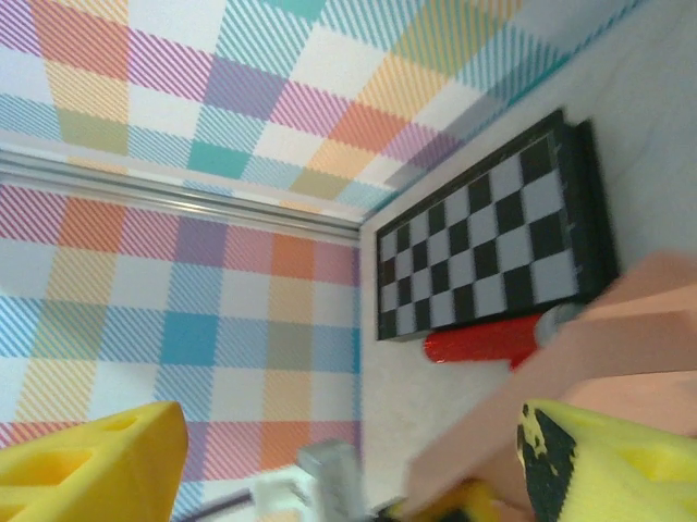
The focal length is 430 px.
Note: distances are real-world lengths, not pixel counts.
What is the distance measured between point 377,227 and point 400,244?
0.176 meters

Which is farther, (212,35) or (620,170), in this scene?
(212,35)

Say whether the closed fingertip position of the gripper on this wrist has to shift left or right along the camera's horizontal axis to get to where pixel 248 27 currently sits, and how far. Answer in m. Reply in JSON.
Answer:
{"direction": "left", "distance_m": 0.100}

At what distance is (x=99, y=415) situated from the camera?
0.628 meters

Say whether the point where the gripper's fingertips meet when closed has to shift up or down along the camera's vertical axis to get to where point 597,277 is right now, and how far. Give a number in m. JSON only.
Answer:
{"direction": "up", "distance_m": 0.022}

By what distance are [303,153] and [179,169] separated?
0.213 metres

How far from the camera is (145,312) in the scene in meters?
0.697

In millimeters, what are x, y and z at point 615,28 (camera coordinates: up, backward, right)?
(226, -408, 262)

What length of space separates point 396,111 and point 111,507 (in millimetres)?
561

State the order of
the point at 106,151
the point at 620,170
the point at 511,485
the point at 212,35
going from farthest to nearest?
1. the point at 106,151
2. the point at 212,35
3. the point at 620,170
4. the point at 511,485

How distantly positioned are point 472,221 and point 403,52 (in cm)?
20.4

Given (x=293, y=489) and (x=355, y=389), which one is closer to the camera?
(x=293, y=489)

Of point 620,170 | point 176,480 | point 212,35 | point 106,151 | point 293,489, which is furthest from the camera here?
point 106,151

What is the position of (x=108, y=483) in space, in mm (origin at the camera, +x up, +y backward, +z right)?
(-34, -66, -36)

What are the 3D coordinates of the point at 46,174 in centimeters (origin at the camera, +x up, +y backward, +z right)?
(14.1, -67.8, -47.5)

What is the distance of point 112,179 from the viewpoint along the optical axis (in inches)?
28.13

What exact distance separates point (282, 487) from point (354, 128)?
19.03 inches

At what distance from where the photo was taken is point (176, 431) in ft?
0.295

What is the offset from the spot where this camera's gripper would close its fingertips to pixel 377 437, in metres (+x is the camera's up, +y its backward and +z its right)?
(-0.248, -0.594, 0.053)

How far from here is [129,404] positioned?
648 mm

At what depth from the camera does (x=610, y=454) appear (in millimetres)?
66

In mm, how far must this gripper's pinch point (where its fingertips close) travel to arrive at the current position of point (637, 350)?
134

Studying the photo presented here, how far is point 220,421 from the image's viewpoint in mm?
696

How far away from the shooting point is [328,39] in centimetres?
45.7

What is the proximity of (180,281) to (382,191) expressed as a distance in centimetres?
38.7

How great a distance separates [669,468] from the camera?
69 mm

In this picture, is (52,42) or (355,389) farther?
(355,389)
